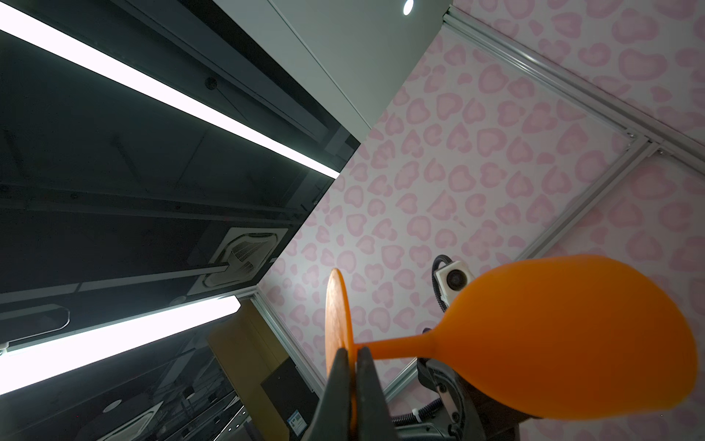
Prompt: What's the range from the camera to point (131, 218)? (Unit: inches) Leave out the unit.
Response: 85

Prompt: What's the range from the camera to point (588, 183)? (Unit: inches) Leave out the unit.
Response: 23

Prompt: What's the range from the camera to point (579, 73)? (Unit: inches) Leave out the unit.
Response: 22

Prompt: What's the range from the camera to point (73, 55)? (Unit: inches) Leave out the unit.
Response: 39

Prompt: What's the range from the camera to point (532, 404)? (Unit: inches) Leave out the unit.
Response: 5

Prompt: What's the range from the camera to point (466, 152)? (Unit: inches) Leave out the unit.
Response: 27

